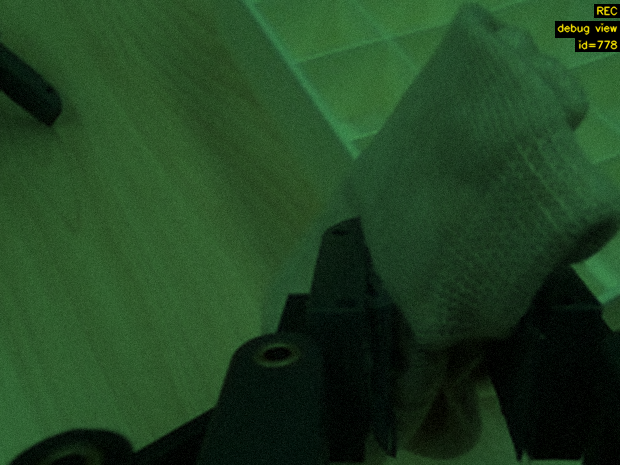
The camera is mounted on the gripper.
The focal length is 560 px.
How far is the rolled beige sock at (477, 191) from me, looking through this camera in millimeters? 76 millimeters.
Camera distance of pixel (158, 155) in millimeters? 304 millimeters.
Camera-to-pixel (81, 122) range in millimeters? 321 millimeters.
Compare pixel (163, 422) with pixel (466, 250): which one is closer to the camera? Pixel (466, 250).
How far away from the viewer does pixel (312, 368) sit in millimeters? 65 millimeters.
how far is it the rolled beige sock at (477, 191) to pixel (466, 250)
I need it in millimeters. 8 millimeters.
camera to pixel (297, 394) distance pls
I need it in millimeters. 62 millimeters.
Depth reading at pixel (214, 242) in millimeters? 270 millimeters.
